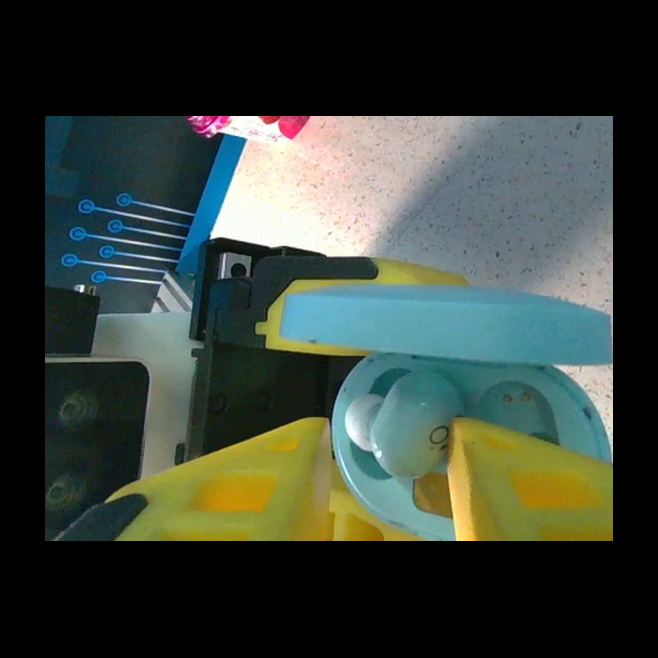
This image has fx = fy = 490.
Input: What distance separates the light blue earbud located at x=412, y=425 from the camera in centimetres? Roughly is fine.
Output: 9 cm.
